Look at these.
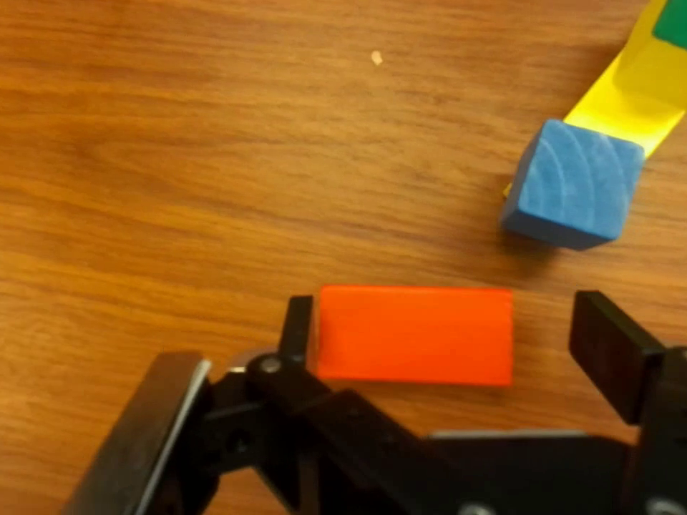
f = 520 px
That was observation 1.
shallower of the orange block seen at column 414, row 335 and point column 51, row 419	orange block seen at column 414, row 335
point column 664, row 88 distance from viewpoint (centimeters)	16.5
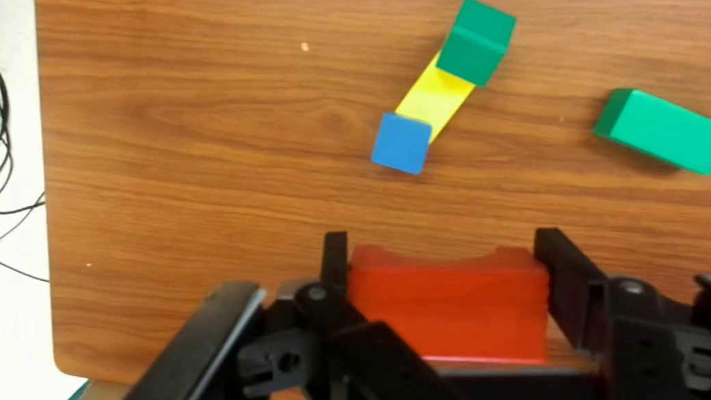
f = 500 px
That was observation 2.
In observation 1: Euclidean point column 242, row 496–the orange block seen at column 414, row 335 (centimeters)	9.1
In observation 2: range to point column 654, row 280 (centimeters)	32.9
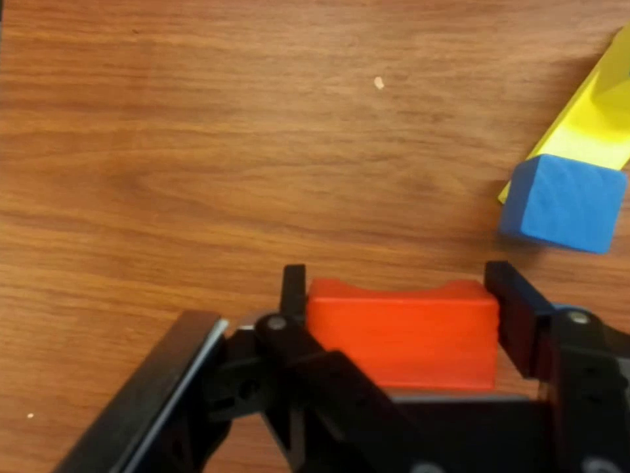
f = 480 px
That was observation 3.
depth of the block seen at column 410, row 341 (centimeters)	15.2
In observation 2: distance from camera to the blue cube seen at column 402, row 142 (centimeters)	28.4
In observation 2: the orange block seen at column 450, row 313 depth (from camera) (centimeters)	15.2
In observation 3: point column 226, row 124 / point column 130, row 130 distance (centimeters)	4.7
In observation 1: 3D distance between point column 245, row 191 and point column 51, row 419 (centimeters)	11.6
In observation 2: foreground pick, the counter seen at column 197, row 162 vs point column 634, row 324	point column 634, row 324
